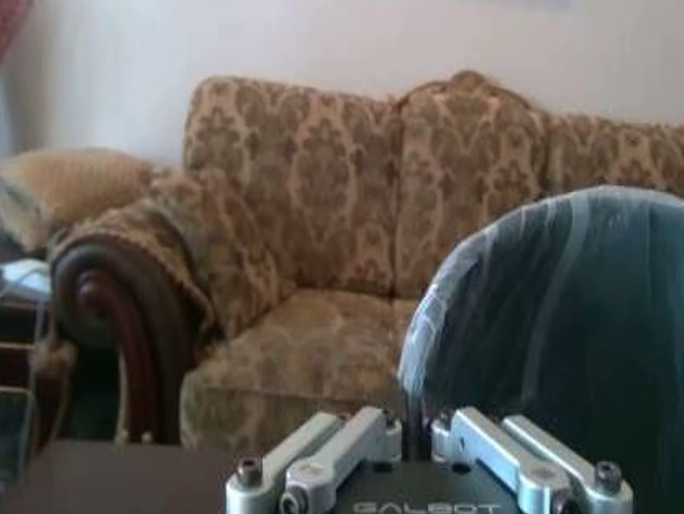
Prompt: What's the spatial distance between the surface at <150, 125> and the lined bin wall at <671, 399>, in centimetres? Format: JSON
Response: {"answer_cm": 216.6}

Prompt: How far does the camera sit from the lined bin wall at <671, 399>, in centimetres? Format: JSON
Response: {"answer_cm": 25.5}

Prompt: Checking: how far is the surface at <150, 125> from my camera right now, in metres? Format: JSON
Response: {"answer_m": 2.163}

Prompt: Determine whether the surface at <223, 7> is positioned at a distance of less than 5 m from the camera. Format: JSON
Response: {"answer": true}

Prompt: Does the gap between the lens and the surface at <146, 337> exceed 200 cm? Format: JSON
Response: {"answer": false}

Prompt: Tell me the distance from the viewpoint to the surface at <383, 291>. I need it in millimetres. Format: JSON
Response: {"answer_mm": 1842}

